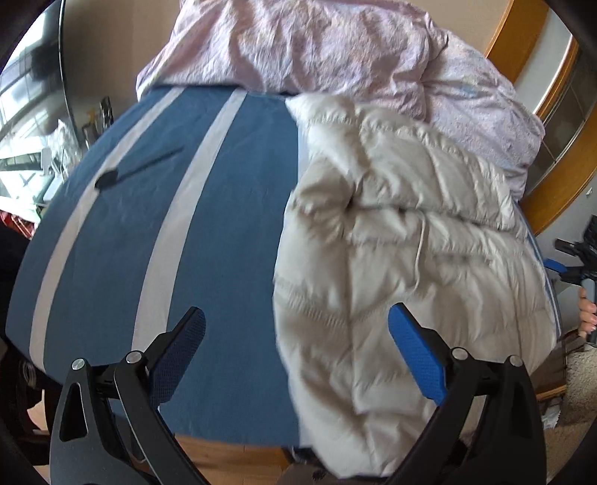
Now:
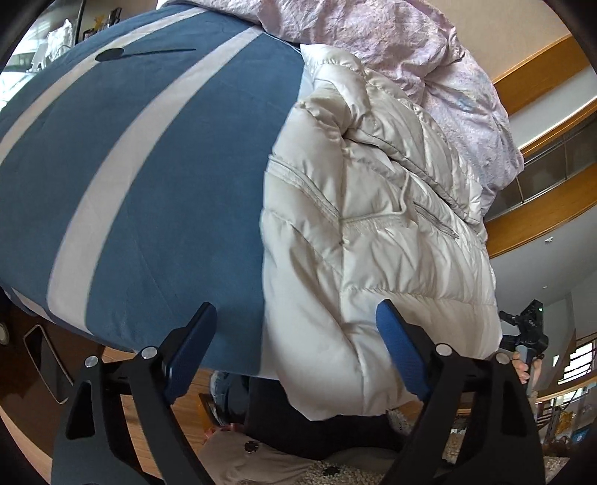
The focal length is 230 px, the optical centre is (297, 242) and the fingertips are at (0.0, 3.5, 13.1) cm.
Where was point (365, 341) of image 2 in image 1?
[376, 424]
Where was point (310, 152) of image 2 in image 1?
[308, 269]
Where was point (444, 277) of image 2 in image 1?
[477, 318]
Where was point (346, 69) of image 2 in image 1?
[333, 124]
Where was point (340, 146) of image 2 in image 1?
[341, 237]
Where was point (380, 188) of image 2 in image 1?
[389, 268]
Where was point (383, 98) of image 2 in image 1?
[380, 143]
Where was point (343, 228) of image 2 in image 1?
[352, 330]
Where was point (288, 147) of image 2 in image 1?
[286, 267]
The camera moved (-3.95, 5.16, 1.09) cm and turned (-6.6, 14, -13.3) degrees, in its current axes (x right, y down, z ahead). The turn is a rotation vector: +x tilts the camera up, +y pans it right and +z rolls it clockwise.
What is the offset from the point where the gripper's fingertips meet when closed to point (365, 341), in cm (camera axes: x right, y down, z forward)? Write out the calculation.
Match in image 1: (376, 424)
Lens distortion: noticeable, but triangulation still works here
Without the rotation = (376, 424) rotated by (6.6, -14, 13.3) degrees = (278, 386)
Parallax in x = 278 - 365 = -87 px
Pixels from centre = 278 - 297 = -19 px
Depth = (focal length * move right - pixels from centre * move ahead) / parallax = (230 * (-3.95) - (-19) * 1.09) / (-87) = (-908.5 - (-20.71)) / (-87) = -887.79 / (-87) = 10.2 cm
Right of the camera ~ 3.3 cm
Down from the camera ~ 4.8 cm
From the fingertips = (right, down, depth) - fingertips = (3.3, 4.8, 10.2) - (0.0, 3.5, 13.1) = (3.3, 1.3, -2.9) cm
If I closed now, would that point be between the fingertips? maybe
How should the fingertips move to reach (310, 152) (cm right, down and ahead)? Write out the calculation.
Match in image 1: (308, 269)
Lens distortion: small
Without the rotation = (308, 269) rotated by (6.6, -14, 13.3) degrees = (248, 238)
Parallax in y = 238 - 152 = 86 px
Pixels from centre = 238 - 242 = -4 px
Depth = (focal length * move down - pixels from centre * move ahead) / parallax = (230 * 5.16 - (-4) * 1.09) / 86 = (1186.8 - (-4.36)) / 86 = 1191.16 / 86 = 13.9 cm
Right of the camera ~ 0.8 cm
Down from the camera ~ -5.7 cm
From the fingertips = (right, down, depth) - fingertips = (0.8, -5.7, 13.9) - (0.0, 3.5, 13.1) = (0.8, -9.2, 0.8) cm
If I closed now, would that point be between the fingertips? no
